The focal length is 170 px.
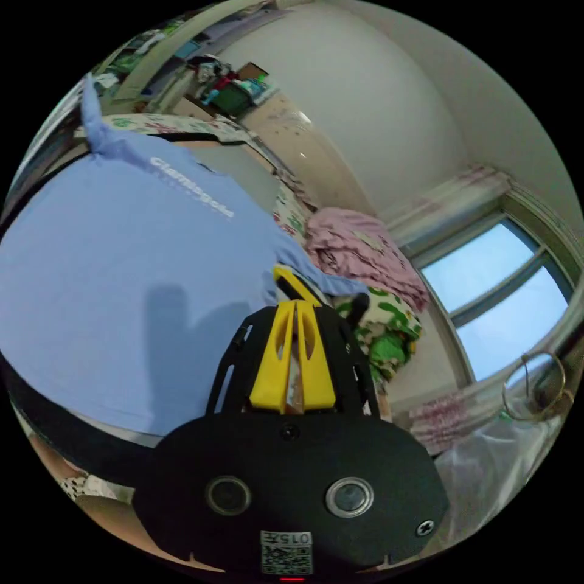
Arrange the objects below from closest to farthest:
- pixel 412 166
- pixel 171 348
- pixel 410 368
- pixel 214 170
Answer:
pixel 171 348, pixel 214 170, pixel 410 368, pixel 412 166

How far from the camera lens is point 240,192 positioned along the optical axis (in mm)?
605

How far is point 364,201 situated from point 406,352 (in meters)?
1.978

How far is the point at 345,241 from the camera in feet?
3.201

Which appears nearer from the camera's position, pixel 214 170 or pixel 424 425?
pixel 214 170

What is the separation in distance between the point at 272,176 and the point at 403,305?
1.370 meters

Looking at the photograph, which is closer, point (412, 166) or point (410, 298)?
point (410, 298)

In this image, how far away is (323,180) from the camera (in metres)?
1.846

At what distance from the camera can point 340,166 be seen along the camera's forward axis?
1.733 m

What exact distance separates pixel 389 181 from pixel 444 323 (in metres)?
1.926

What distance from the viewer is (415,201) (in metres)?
1.663

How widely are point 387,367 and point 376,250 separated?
778mm

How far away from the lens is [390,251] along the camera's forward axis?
1.095 metres

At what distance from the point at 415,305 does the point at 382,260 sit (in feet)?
1.325

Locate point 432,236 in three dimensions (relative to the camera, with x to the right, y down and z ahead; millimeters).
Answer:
(1539, -685, 1463)

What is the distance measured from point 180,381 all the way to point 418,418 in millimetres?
1352

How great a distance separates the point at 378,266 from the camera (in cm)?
95.1

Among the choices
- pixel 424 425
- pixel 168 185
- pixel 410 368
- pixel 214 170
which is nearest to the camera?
pixel 168 185

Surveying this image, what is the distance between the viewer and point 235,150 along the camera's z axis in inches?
34.41

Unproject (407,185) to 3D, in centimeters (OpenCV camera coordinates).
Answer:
(158.6, -157.3, 177.0)

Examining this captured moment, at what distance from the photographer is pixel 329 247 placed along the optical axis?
967mm

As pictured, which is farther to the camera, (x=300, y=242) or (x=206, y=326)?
(x=300, y=242)

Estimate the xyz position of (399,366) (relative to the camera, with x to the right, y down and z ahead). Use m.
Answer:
(0.798, 0.516, 1.095)
